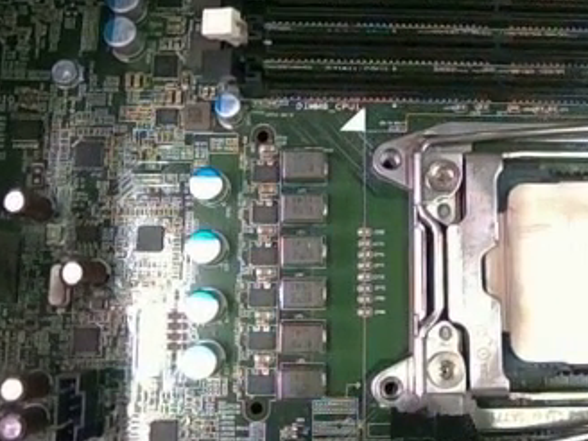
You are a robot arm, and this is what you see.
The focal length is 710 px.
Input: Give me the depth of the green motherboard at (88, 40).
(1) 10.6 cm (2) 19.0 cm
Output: 2
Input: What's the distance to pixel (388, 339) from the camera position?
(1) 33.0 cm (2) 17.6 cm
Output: 2
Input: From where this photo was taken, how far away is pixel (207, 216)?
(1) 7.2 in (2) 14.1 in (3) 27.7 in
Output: 1
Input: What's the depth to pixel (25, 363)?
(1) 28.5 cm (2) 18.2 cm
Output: 2
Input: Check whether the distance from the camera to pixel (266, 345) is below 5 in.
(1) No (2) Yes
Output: 1
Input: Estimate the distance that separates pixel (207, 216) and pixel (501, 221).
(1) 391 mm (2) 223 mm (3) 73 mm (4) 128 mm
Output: 3
